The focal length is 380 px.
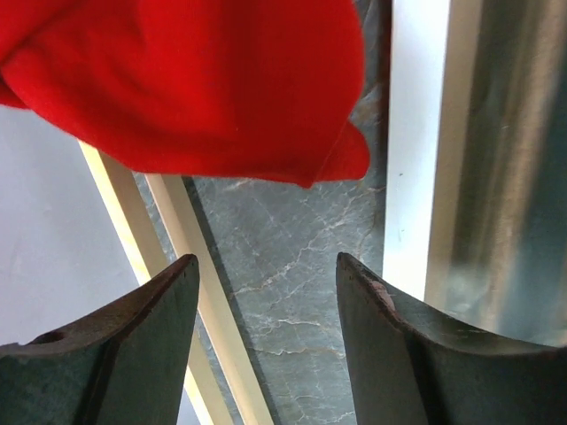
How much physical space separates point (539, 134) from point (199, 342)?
0.600ft

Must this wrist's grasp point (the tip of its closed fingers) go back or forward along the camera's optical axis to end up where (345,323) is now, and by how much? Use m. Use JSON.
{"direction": "back", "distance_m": 0.020}

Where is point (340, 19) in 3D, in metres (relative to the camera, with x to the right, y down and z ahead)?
(0.016, -0.054, 0.108)

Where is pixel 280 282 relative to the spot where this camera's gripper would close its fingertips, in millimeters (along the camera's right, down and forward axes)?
(5, 18, 53)

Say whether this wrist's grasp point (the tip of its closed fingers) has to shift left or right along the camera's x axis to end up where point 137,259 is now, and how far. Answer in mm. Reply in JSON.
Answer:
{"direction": "left", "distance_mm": 62}

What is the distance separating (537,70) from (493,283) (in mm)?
77

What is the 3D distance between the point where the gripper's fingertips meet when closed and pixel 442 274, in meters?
0.072

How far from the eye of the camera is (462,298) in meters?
0.157

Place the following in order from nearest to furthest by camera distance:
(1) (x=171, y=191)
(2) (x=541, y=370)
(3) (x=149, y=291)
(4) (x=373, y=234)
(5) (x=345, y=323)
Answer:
(2) (x=541, y=370)
(3) (x=149, y=291)
(5) (x=345, y=323)
(4) (x=373, y=234)
(1) (x=171, y=191)

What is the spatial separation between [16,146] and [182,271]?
0.625 ft

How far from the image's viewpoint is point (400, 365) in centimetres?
7.6

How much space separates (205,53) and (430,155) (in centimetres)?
8.7

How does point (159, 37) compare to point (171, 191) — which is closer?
point (159, 37)

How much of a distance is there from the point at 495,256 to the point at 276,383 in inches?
6.00

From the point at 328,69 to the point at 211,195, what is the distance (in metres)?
0.111

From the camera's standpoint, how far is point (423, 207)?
0.492 feet

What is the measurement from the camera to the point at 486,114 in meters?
0.128

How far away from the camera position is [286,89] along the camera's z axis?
110 millimetres

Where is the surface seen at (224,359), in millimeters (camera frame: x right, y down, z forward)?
(-34, 85, 221)

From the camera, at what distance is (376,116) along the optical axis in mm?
146

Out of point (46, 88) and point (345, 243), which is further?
point (345, 243)

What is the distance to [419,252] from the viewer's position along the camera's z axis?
15.8 cm

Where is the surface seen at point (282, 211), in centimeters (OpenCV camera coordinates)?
(-0.1, -0.1, 18.4)

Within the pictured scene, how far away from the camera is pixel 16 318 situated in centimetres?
23.0

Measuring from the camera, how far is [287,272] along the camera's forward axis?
197 millimetres

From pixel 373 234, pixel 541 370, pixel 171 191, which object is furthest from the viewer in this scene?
pixel 171 191

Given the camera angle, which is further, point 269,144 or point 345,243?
point 345,243
